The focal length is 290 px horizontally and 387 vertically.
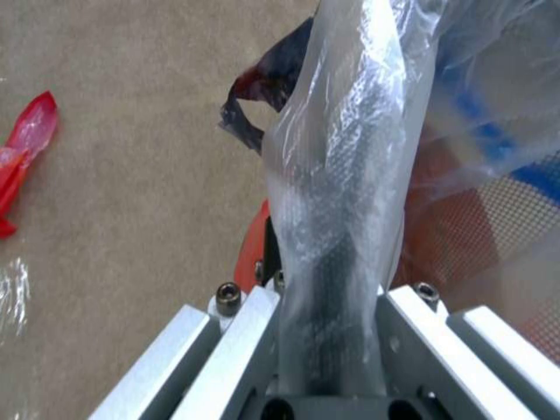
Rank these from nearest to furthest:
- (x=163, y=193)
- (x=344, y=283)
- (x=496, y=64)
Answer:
(x=344, y=283) < (x=496, y=64) < (x=163, y=193)

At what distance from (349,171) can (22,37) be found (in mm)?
795

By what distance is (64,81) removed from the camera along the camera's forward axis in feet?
1.894

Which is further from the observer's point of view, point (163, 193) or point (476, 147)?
point (163, 193)

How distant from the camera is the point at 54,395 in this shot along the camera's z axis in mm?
372

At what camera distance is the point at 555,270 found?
0.169 metres

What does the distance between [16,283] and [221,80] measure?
515 mm

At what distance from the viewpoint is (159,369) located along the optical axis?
6.7 cm

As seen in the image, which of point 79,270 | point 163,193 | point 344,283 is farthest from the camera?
point 163,193

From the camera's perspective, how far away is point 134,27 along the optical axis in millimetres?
711

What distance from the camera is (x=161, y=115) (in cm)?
62.5

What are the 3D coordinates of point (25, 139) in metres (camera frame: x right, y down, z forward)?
(-0.427, -0.089, 0.476)

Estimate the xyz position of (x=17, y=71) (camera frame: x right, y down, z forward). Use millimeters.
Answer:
(-513, -204, 557)

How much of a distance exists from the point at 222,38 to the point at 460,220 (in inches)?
30.01

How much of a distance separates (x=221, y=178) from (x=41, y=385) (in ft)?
1.221

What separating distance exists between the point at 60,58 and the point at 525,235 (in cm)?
79.0

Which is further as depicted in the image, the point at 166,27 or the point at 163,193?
the point at 166,27

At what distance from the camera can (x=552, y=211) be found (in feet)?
0.555

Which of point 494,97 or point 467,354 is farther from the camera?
point 494,97

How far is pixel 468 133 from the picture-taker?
163 mm

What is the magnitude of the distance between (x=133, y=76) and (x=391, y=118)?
691 mm

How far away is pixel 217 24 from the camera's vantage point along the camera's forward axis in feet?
2.699

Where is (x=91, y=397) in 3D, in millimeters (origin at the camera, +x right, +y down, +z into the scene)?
(-254, 192, 384)
